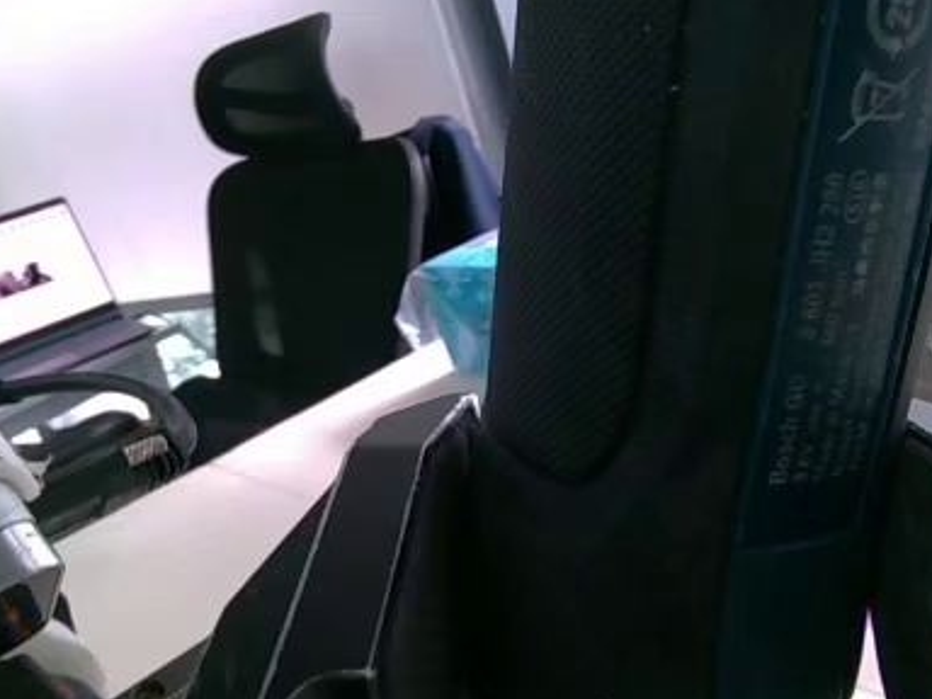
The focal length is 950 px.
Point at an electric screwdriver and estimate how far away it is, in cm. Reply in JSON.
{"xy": [756, 27], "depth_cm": 5.9}
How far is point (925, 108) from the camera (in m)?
0.06
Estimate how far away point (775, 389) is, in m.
0.07
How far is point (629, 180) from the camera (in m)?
0.07
